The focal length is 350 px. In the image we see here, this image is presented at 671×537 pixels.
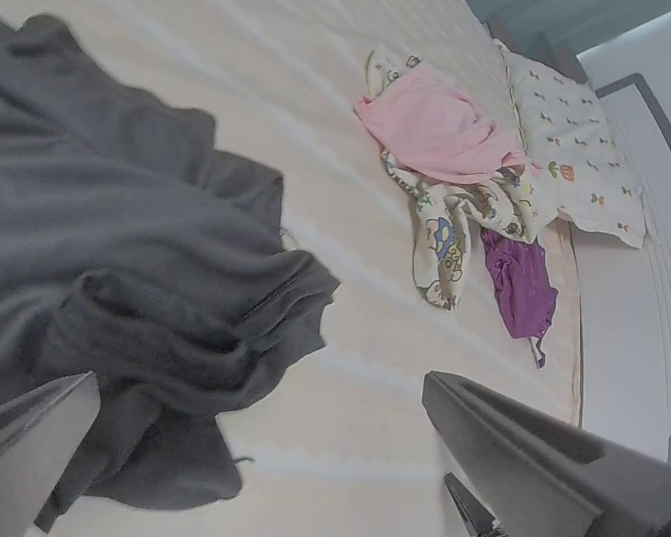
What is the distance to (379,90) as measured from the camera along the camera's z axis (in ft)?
1.21

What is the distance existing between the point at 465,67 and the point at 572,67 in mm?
956

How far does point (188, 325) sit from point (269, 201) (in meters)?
0.09

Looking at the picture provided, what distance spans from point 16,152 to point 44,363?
0.09 m

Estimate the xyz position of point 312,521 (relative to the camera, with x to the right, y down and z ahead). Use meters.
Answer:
(-0.009, 0.179, 0.230)

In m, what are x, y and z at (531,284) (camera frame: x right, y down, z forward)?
(0.285, 0.030, 0.505)

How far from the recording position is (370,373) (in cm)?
29.4

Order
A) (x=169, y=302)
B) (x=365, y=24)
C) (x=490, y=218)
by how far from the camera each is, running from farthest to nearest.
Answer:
1. (x=365, y=24)
2. (x=490, y=218)
3. (x=169, y=302)

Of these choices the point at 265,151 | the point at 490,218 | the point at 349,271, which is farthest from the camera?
the point at 490,218

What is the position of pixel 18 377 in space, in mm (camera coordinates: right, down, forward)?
(-125, 51, 108)

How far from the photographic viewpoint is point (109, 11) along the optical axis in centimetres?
16.4

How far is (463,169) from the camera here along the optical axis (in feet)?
1.15

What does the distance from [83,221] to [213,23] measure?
203mm

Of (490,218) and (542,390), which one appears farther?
(542,390)

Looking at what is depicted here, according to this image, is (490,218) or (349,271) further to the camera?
(490,218)

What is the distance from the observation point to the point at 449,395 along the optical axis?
0.09 meters

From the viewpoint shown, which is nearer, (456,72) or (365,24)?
(365,24)

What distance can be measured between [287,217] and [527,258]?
394 mm

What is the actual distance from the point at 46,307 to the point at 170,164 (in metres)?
0.10

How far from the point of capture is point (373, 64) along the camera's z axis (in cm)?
36.7

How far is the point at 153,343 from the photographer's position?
0.16 meters

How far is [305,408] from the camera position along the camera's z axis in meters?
0.24

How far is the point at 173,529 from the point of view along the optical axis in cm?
16.1
